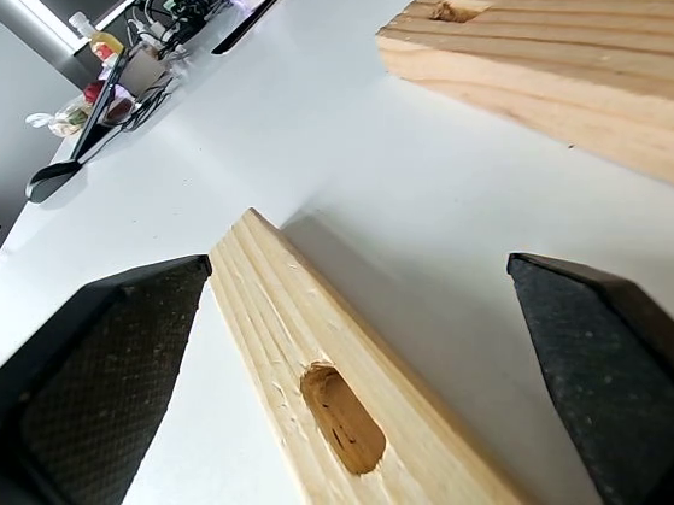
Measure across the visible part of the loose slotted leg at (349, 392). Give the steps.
Physical size ≈ 3.8 cm
Opposite edges: (285, 452), (391, 353)
Apparent size = √((391 - 285)² + (452 - 353)²) = 145 px
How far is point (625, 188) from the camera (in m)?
0.112
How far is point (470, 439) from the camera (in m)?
0.078
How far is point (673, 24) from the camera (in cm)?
10.9
